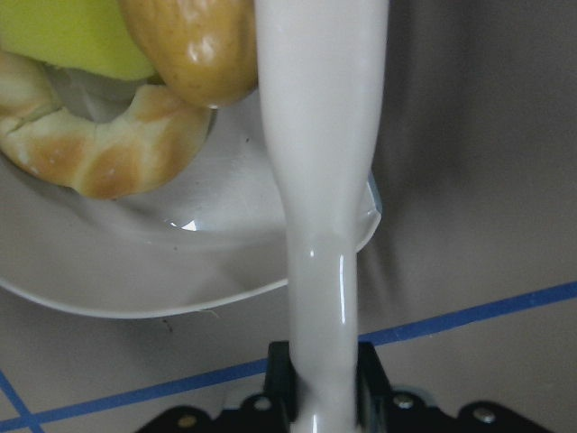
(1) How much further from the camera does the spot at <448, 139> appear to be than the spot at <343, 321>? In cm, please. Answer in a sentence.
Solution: Depth difference is 5.9 cm.
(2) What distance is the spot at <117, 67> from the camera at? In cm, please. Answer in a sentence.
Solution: It's roughly 16.1 cm from the lens.
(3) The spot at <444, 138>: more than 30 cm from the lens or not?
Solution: nope
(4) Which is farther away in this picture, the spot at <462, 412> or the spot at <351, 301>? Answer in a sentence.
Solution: That's the spot at <351, 301>.
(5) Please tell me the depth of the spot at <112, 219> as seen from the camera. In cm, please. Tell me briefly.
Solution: 22.6 cm.
